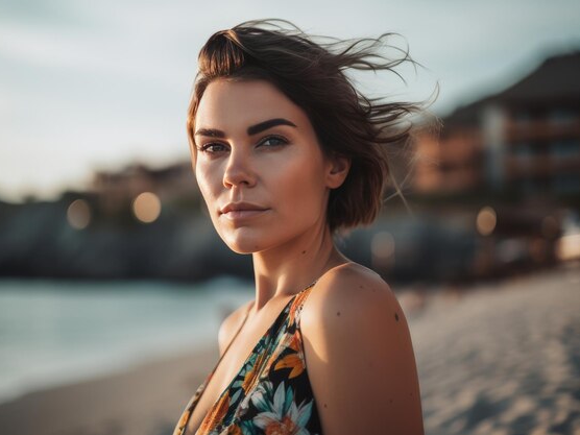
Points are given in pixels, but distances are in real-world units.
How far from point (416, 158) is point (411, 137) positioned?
0.21 meters

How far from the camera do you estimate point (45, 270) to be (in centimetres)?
7087

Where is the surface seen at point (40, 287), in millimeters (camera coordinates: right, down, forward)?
(-27191, 7600, 57987)

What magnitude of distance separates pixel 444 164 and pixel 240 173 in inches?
1933

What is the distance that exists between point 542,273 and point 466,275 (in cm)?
445

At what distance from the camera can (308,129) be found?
1597 mm

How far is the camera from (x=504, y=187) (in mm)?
42912

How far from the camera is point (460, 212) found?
4487cm

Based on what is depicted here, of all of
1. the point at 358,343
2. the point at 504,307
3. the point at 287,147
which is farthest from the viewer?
the point at 504,307

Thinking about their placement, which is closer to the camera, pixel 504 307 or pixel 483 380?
pixel 483 380

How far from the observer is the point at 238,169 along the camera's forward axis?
5.04 ft

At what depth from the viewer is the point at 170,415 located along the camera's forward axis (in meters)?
8.06

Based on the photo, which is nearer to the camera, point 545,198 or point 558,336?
point 558,336

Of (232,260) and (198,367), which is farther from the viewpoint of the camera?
(232,260)

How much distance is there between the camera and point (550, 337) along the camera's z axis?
22.5 ft

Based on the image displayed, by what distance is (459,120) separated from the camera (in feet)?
154

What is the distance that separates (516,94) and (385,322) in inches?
1791

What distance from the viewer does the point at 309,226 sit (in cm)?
163

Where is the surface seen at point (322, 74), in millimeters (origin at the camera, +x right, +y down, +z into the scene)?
(98, -428, 1599)

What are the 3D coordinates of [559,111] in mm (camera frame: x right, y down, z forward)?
(20849, -8232, 41364)

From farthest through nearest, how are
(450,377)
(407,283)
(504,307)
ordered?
(407,283) → (504,307) → (450,377)

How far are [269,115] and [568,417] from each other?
11.9ft

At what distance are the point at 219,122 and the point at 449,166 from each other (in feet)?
162
